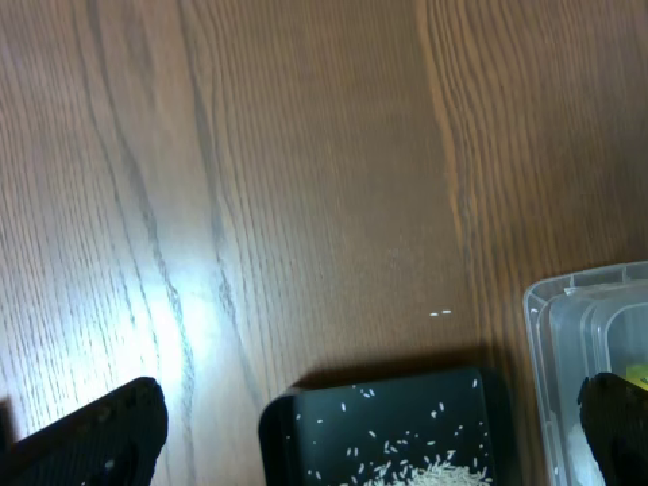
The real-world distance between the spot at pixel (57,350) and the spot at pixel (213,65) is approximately 265 mm.
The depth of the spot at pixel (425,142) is 359 mm.
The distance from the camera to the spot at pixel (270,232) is 367 mm.
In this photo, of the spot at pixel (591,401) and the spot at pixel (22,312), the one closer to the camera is the spot at pixel (591,401).
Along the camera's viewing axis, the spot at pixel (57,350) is 377 mm out.
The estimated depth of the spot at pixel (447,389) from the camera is 354 mm.
